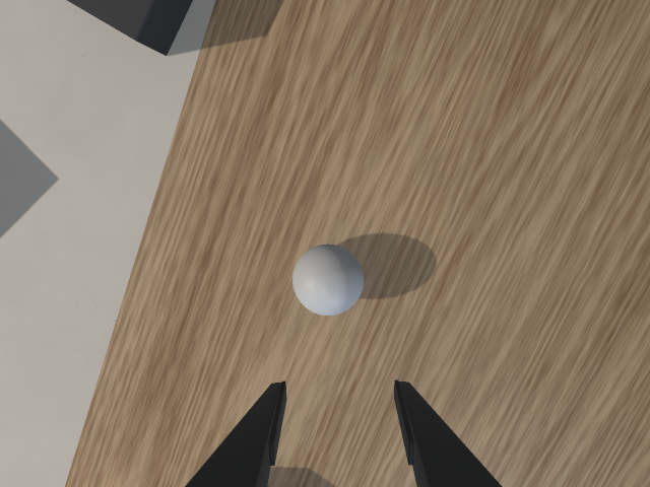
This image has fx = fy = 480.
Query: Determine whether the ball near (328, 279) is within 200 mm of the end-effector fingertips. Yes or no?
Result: yes
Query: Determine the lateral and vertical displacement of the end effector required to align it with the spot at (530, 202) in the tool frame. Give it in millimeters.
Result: Shift 111 mm to the right and 44 mm up.
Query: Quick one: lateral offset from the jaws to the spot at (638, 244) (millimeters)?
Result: About 175 mm to the right, I think.
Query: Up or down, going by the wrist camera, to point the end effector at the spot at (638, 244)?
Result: Head up to aim at the spot at (638, 244).
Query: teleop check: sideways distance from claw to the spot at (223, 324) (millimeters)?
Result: From here, 70 mm to the left.
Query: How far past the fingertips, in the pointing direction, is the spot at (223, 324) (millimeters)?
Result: Around 132 mm to go.
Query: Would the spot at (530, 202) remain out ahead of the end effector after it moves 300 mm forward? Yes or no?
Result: no
